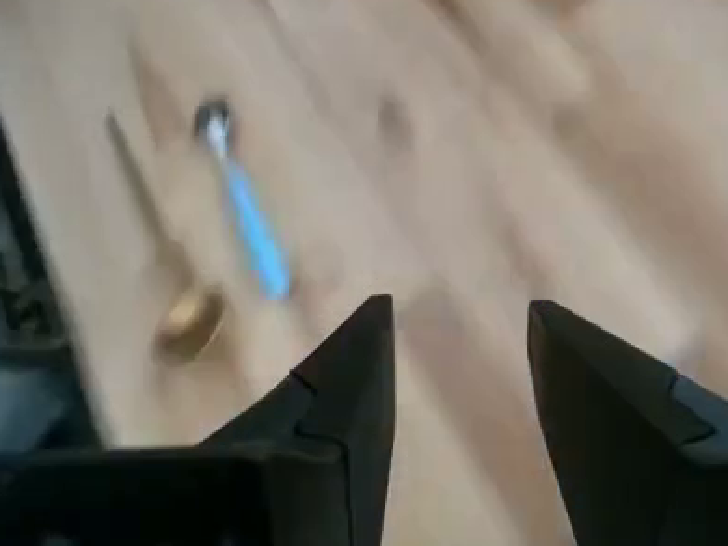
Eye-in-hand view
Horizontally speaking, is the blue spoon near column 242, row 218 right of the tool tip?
No

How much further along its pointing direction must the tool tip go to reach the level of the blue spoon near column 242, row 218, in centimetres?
26.6 centimeters

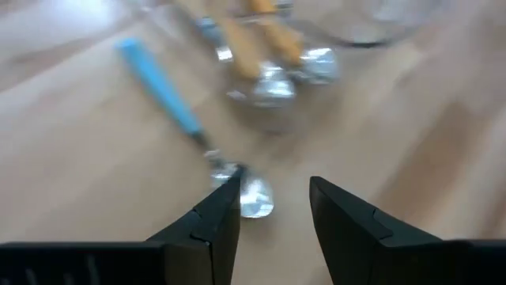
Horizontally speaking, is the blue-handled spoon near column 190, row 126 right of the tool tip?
No

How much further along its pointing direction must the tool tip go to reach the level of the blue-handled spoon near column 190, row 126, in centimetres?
7.4 centimeters

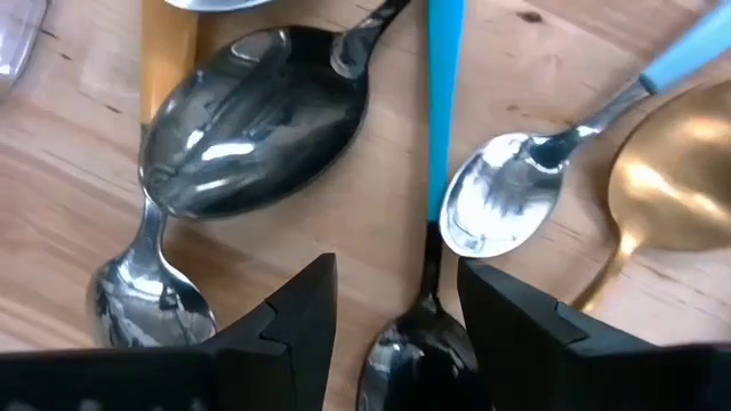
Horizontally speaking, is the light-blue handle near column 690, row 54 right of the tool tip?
Yes

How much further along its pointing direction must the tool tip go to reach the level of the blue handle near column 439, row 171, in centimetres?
1.2 centimeters

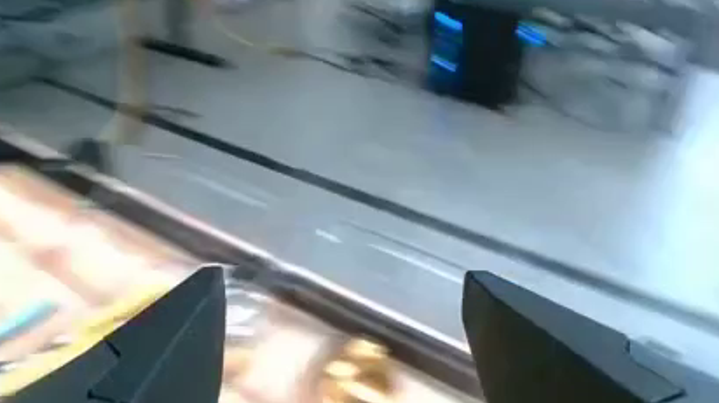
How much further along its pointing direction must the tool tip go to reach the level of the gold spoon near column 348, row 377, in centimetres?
22.8 centimeters

